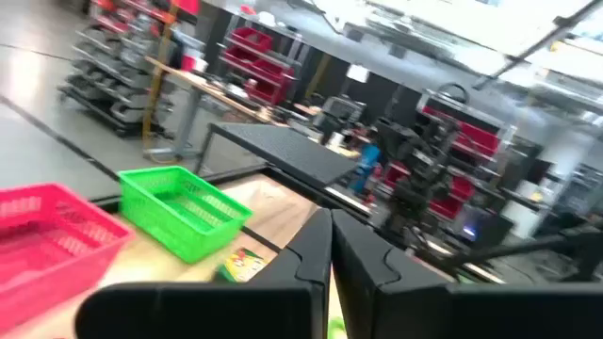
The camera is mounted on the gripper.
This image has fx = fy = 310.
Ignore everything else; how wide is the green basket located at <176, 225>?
about 165mm
